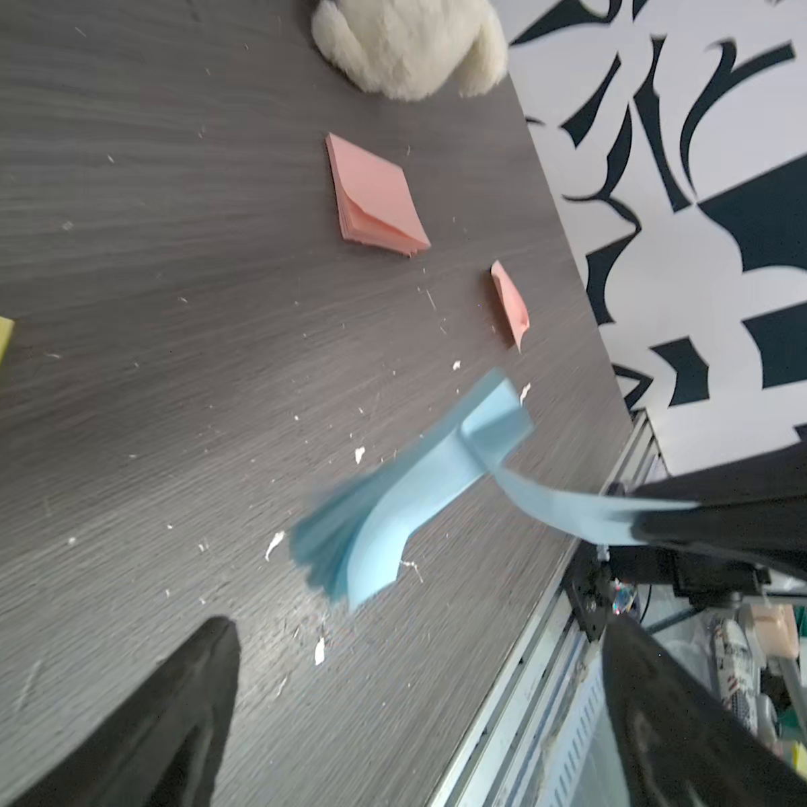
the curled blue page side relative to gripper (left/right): Right.
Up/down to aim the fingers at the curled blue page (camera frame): Up.
